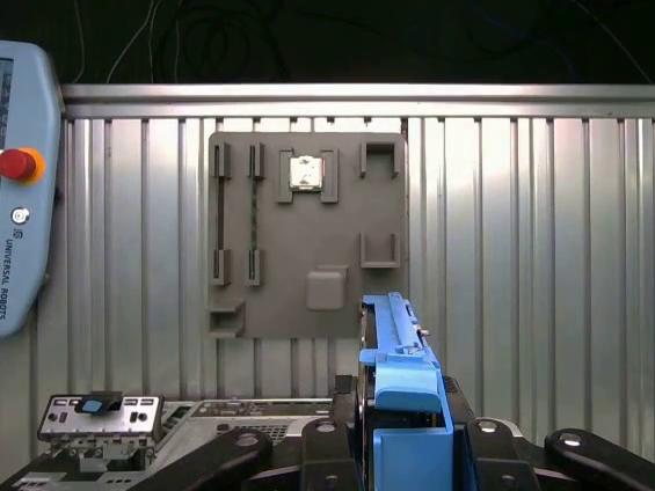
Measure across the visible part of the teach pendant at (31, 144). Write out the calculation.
Physical span ≈ 26.6 cm
Edges: (31, 44), (31, 308)
Span in the image = 308 − 44 = 264 px
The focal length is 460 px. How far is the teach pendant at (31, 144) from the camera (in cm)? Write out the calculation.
Depth = focal length × physical span / span in the image = 460 × 26.6 / 264 = 46.3 cm
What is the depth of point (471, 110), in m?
0.499
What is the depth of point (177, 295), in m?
0.490
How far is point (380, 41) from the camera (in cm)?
133.4
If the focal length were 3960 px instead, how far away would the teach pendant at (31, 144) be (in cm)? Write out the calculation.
Depth = focal length × physical span / span in the image = 3960 × 26.6 / 264 = 399.0 cm
